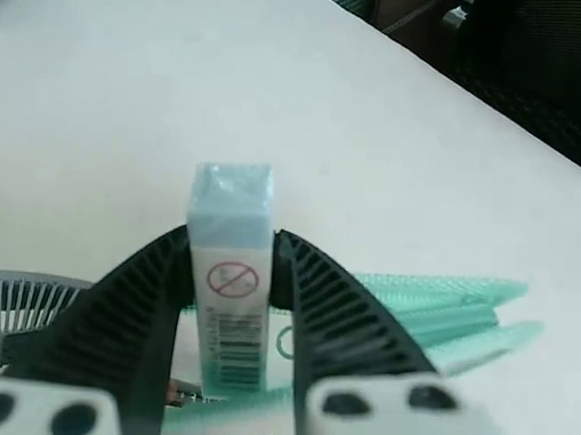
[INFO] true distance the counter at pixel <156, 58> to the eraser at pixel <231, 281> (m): 0.383
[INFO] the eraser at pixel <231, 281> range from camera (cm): 12.4
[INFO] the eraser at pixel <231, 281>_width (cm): 1.9
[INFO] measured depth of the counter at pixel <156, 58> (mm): 477
